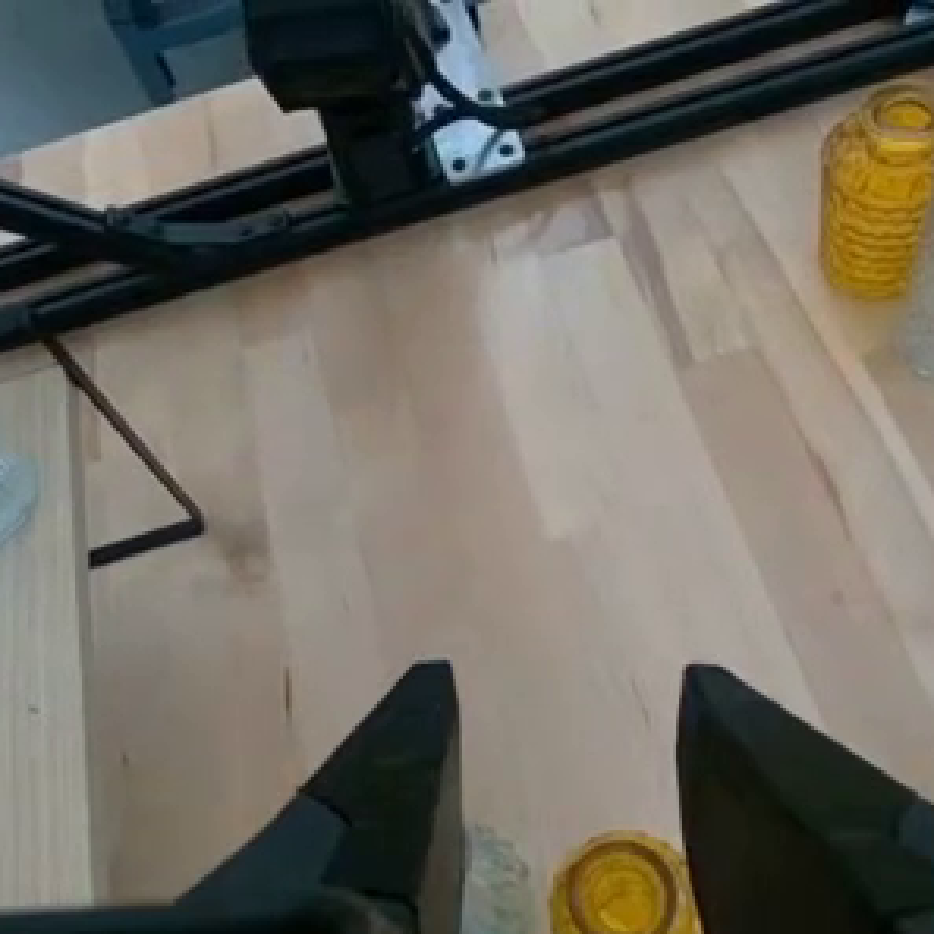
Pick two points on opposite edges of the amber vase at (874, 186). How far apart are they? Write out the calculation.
Actual size ≈ 10.8 cm
Edge pixels: (840, 295), (908, 82)
Size in the image = √((908 - 840)² + (295 - 82)²) = 224 px
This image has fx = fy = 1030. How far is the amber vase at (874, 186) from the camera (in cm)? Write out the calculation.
Depth = focal length × actual size / size in the image = 1030 × 10.8 / 224 = 49.7 cm
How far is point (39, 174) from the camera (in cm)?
73.5
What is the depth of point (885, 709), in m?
0.46
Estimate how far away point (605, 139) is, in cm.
62.8
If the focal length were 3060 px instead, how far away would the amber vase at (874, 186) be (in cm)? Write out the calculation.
Depth = focal length × actual size / size in the image = 3060 × 10.8 / 224 = 147.5 cm
